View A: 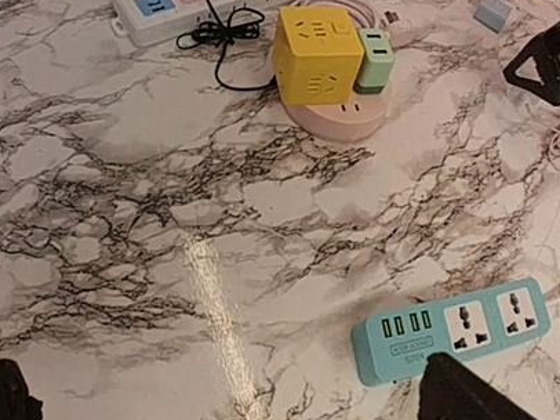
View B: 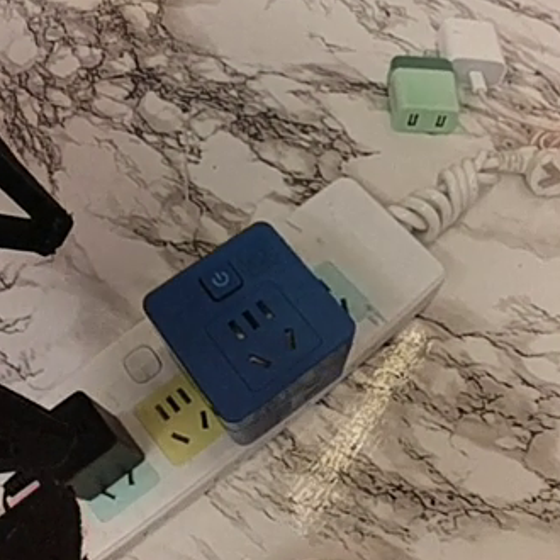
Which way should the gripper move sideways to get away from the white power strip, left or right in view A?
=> Right
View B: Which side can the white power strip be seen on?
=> Right
